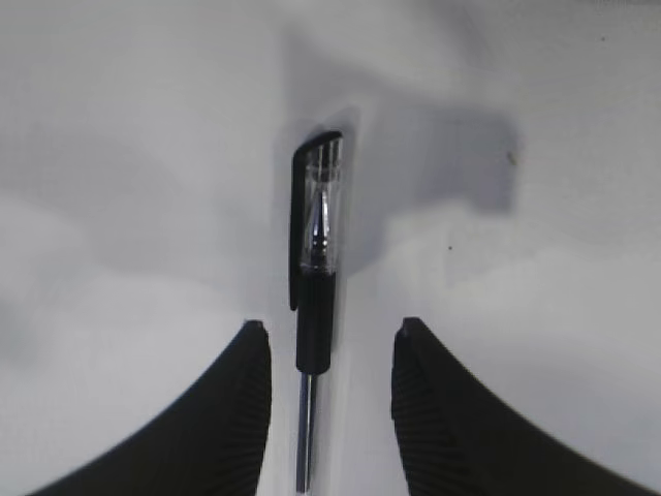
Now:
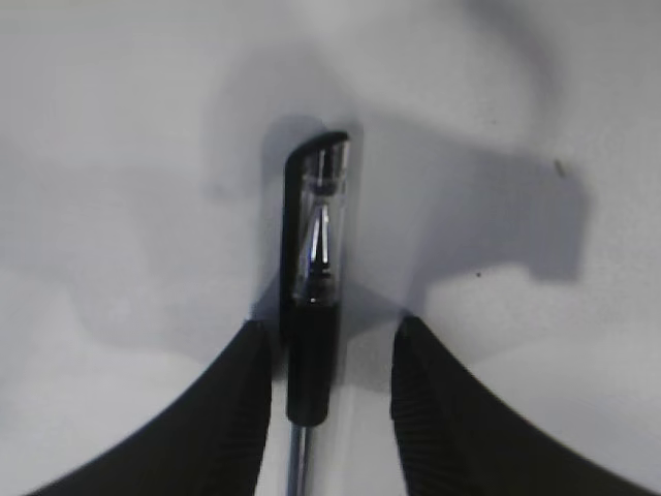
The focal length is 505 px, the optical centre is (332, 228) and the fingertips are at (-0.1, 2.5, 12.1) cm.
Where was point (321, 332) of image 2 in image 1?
[323, 295]
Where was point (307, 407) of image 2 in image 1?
[312, 358]
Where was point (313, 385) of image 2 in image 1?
[317, 340]
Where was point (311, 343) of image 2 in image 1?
[315, 304]
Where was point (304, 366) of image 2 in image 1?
[309, 324]
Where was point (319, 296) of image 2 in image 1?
[321, 263]
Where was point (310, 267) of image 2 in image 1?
[313, 240]
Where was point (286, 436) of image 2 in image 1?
[296, 386]
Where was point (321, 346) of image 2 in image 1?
[324, 307]
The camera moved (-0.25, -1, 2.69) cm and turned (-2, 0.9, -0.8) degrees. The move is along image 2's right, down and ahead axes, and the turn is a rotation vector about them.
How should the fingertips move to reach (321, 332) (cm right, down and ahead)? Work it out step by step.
Match in image 1: (323, 295)
Lens distortion: small
Corrected for the turn = (323, 295) rotated by (2, -0.9, 0.8) degrees = (314, 277)
Shift in y = 277 − 332 = -55 px
Pixels from centre = 277 − 228 = 49 px
Depth = (focal length × move down − pixels from centre × move ahead) ÷ shift = (505 × (-1) − 49 × 2.69) ÷ (-55) = (-505 − 131.81) ÷ (-55) = -636.81 ÷ (-55) = 11.6 cm
Right of the camera = (x − centre x) × depth ÷ focal length = (321 − 332) × 11.6 ÷ 505 = -0.3 cm
Down from the camera = (y − centre y) × depth ÷ focal length = (332 − 228) × 11.6 ÷ 505 = 2.4 cm
From the fingertips = (right, down, depth) − fingertips = (-0.3, 2.4, 11.6) − (-0.1, 2.5, 12.1) = (-0.2, -0.1, -0.5) cm
Between the fingers? yes
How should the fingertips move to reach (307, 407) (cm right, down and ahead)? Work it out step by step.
Match in image 1: (312, 358)
Lens distortion: small
Corrected for the turn = (312, 358) rotated by (2, -0.9, 0.8) degrees = (303, 339)
Shift in y = 339 − 407 = -68 px
Pixels from centre = 339 − 228 = 111 px
Depth = (focal length × move down − pixels from centre × move ahead) ÷ shift = (505 × (-1) − 111 × 2.69) ÷ (-68) = (-505 − 298.59) ÷ (-68) = -803.59 ÷ (-68) = 11.8 cm
Right of the camera = (x − centre x) × depth ÷ focal length = (307 − 332) × 11.8 ÷ 505 = -0.6 cm
Down from the camera = (y − centre y) × depth ÷ focal length = (407 − 228) × 11.8 ÷ 505 = 4.2 cm
From the fingertips = (right, down, depth) − fingertips = (-0.6, 4.2, 11.8) − (-0.1, 2.5, 12.1) = (-0.5, 1.7, -0.3) cm
Between the fingers? maybe
